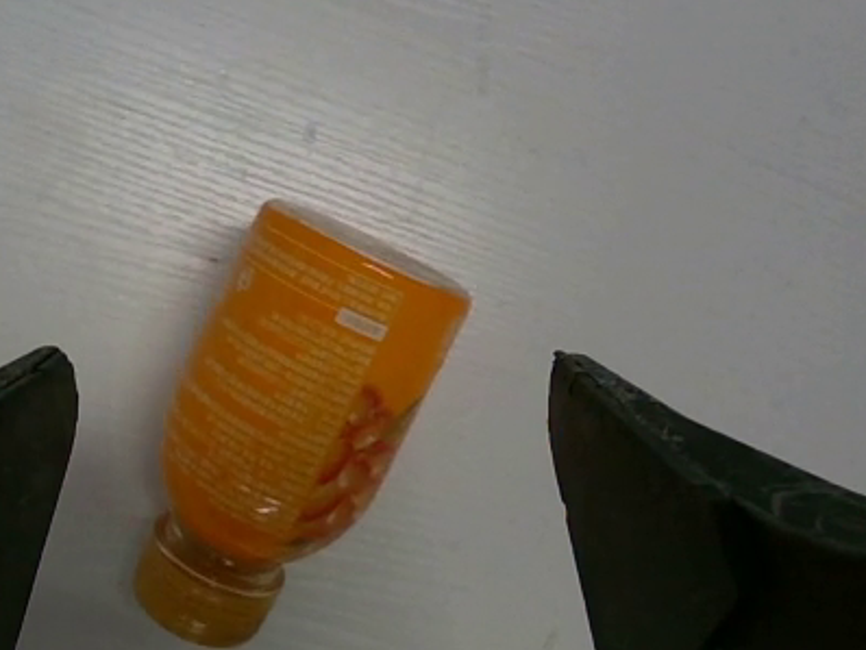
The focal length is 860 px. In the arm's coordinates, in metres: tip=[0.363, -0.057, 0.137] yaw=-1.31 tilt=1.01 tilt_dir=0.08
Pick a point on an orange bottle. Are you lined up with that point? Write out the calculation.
Orange bottle: pixel (323, 344)
Where the gripper would land if lowered vertically: (248, 368)
Offset right in the image ≈ 0.017 m
Offset up in the image ≈ 0.006 m
Image right, in the arm's axes = (cos(yaw), sin(yaw)) = (cos(-1.31), sin(-1.31)) = (0.258, -0.966)
Image up, in the arm's axes = (-sin(yaw), cos(yaw)) = (0.966, 0.258)
Move = offset right · image right + offset up · image up = 0.017 · (0.258, -0.966) + 0.006 · (0.966, 0.258) = (0.010, -0.015) m
Target = tip + move = (0.363, -0.057) + (0.010, -0.015) = (0.373, -0.072) m
Distance to move = √(0.010² + (-0.015)²) = 0.018 m
Lined up (within 0.02 m)? 0.018 < 0.02, so yes
